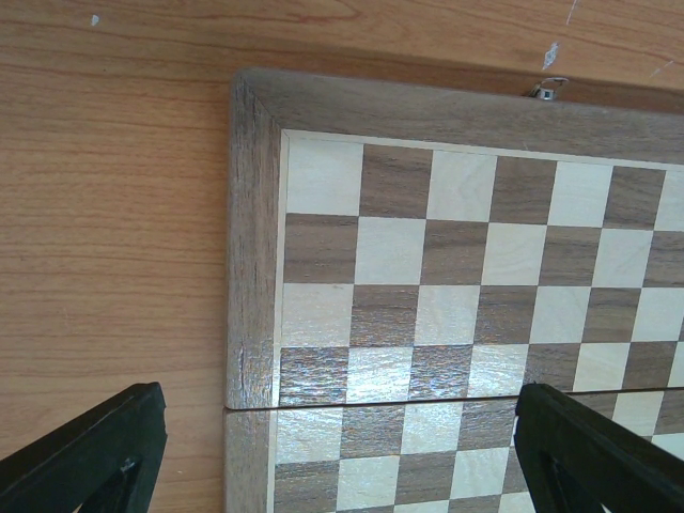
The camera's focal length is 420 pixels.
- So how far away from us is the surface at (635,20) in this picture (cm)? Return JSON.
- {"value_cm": 20.8}
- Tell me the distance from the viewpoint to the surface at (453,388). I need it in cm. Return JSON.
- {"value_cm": 20.5}
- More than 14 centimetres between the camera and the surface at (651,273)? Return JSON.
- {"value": true}
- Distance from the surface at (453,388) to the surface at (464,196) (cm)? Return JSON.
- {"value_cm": 9.4}
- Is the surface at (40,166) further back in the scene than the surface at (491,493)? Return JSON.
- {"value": false}
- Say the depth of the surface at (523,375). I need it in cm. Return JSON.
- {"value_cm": 21.1}
